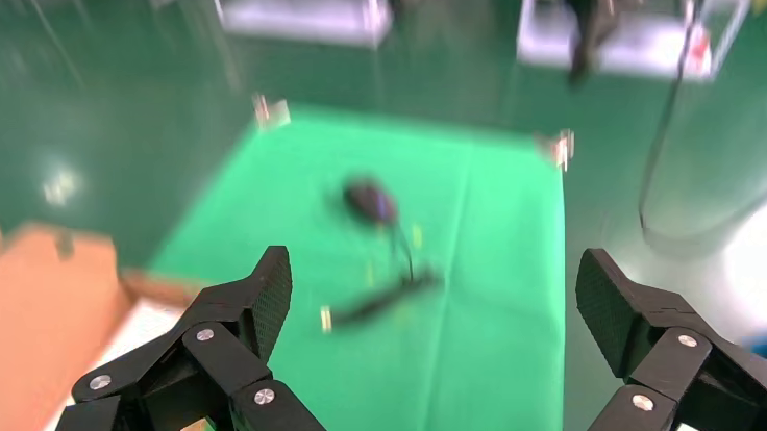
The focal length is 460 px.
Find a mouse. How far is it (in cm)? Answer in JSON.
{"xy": [367, 197], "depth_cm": 67.5}
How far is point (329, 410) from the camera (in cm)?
49.4
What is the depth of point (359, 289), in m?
0.587
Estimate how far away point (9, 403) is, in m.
0.489
